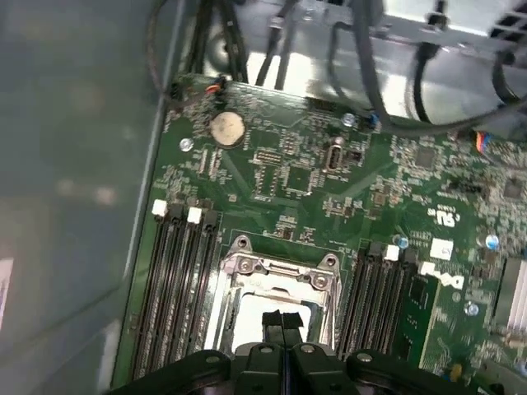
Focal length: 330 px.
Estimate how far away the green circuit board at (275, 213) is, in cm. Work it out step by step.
Physical size ≈ 22.7 cm
Edges: (151, 184), (502, 266)
Size in pixels = sqrt((502 - 151)^2 + (266 - 184)^2) = 360 px
Distance = focal length * physical size / size in pixels = 330 * 22.7 / 360 = 20.8 cm
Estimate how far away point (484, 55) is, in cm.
21.6
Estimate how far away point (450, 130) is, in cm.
19.3
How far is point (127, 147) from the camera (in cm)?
16.6
